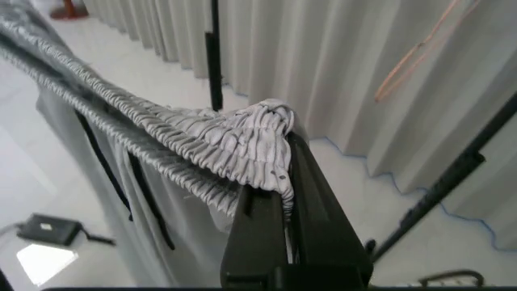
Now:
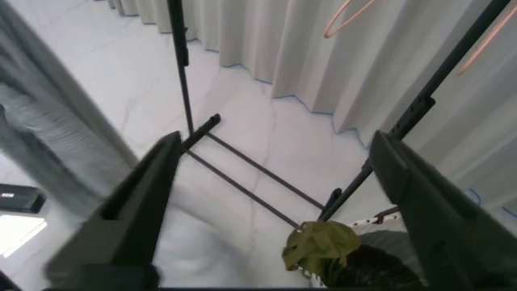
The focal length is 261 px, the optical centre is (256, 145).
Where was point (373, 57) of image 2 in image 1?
[409, 102]
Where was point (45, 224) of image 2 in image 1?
[76, 256]
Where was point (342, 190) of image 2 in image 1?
[378, 243]
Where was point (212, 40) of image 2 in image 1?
[242, 86]
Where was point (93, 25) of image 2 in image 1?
[139, 69]
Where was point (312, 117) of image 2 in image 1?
[344, 160]
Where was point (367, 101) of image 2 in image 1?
[403, 146]
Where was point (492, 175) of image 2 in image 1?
out of view
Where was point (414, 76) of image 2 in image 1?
[455, 122]
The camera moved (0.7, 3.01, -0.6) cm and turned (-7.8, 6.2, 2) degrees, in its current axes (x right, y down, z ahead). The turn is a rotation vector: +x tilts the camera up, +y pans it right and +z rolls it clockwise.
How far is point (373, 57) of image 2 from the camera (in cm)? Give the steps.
Same point in image 1: (409, 102)
Lens distortion: small
Corrected for the turn = (409, 102) rotated by (7.8, -6.2, -2) degrees = (375, 63)
Disparity in y = 63 - 57 = 6 px, too small to triangulate
Depth ≈ 109.3 cm
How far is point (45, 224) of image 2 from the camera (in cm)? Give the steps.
Same point in image 1: (76, 256)
Lens distortion: small
Corrected for the turn = (76, 256) rotated by (7.8, -6.2, -2) degrees = (45, 230)
Disparity in y = 230 - 224 = 6 px, too small to triangulate
Depth ≈ 98.5 cm
